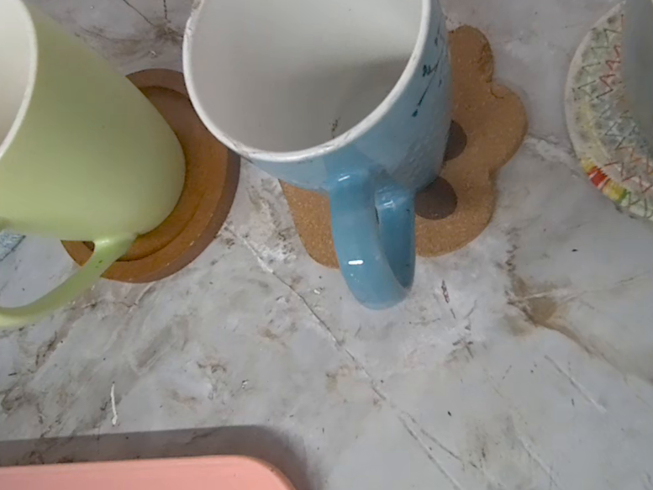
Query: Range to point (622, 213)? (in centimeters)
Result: Its depth is about 22.7 cm.
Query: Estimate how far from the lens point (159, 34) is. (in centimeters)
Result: It's about 34.1 cm away.
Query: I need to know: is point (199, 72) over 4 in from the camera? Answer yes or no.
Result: Yes.
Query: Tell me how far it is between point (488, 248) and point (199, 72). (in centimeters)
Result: roughly 13.9 cm
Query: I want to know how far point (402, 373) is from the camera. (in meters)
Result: Looks like 0.252 m.
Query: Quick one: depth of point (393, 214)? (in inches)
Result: About 8.8 in.
